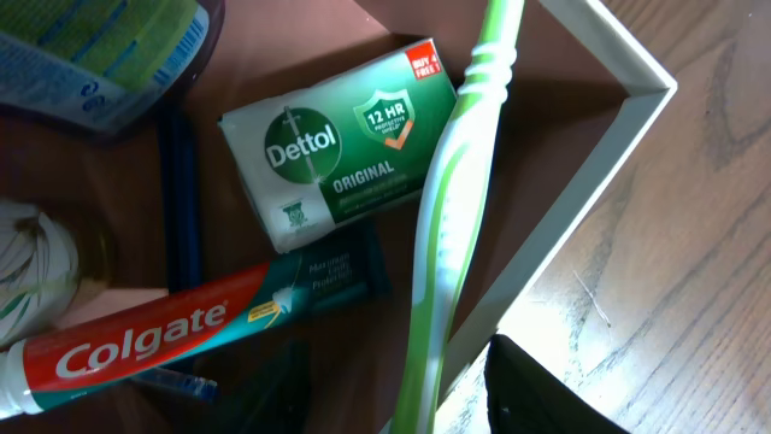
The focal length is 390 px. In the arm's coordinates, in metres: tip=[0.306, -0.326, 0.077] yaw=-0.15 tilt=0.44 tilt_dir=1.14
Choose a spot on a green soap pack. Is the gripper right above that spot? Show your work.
Green soap pack: pixel (333, 142)
Spot straight below the gripper: (364, 290)
Error right in the picture ~ -0.013 m
Error up in the picture ~ 0.060 m
Picture right, in the arm's axes = (cos(yaw), sin(yaw)) = (cos(-0.15), sin(-0.15)) = (0.989, -0.149)
Picture up, in the arm's axes = (-sin(yaw), cos(yaw)) = (0.149, 0.989)
Move = error right * picture right + error up * picture up = -0.013 * (0.989, -0.149) + 0.060 * (0.149, 0.989) = (-0.004, 0.061) m
New position = tip + move = (0.306, -0.326) + (-0.004, 0.061) = (0.302, -0.265) m
Length of the move = sqrt((-0.004)**2 + 0.061**2) = 0.061 m
Lined up (within 0.02 m)? 0.061 >= 0.02, so no
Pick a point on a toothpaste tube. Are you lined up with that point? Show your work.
Toothpaste tube: pixel (60, 365)
Spot straight below the gripper: (364, 290)
Error right in the picture ~ -0.089 m
Error up in the picture ~ -0.010 m
Picture right, in the arm's axes = (cos(yaw), sin(yaw)) = (cos(-0.15), sin(-0.15)) = (0.989, -0.149)
Picture up, in the arm's axes = (-sin(yaw), cos(yaw)) = (0.149, 0.989)
Move = error right * picture right + error up * picture up = -0.089 * (0.989, -0.149) + (-0.010) * (0.149, 0.989) = (-0.090, 0.003) m
New position = tip + move = (0.306, -0.326) + (-0.090, 0.003) = (0.216, -0.323) m
Length of the move = sqrt((-0.090)**2 + 0.003**2) = 0.090 m
Lined up (within 0.02 m)? 0.090 >= 0.02, so no
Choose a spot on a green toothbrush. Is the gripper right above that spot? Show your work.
Green toothbrush: pixel (459, 172)
Spot straight below the gripper: (364, 290)
Error right in the picture ~ 0.014 m
Error up in the picture ~ 0.045 m
Picture right, in the arm's axes = (cos(yaw), sin(yaw)) = (cos(-0.15), sin(-0.15)) = (0.989, -0.149)
Picture up, in the arm's axes = (-sin(yaw), cos(yaw)) = (0.149, 0.989)
Move = error right * picture right + error up * picture up = 0.014 * (0.989, -0.149) + 0.045 * (0.149, 0.989) = (0.021, 0.042) m
New position = tip + move = (0.306, -0.326) + (0.021, 0.042) = (0.327, -0.284) m
Length of the move = sqrt(0.021**2 + 0.042**2) = 0.047 m
Lined up (within 0.02 m)? 0.047 >= 0.02, so no
